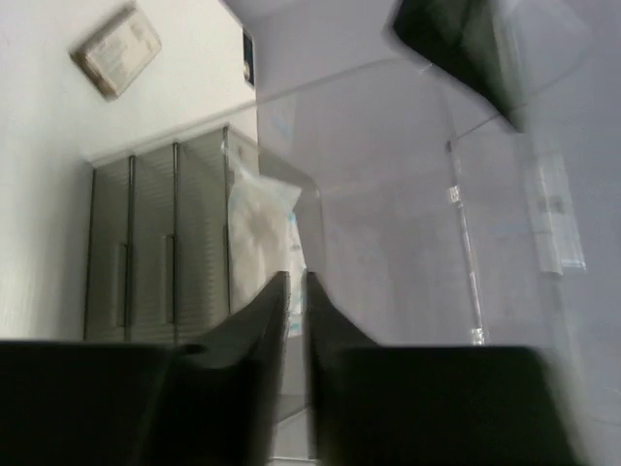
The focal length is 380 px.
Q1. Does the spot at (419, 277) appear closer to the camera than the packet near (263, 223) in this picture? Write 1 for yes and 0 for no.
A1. 0

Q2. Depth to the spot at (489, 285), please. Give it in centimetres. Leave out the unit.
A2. 49.3

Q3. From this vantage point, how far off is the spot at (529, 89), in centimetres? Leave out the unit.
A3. 50.6

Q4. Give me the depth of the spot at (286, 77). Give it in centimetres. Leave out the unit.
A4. 70.1

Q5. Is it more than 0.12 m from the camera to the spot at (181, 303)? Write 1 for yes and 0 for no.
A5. 1

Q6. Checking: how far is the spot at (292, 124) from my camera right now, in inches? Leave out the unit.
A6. 26.6

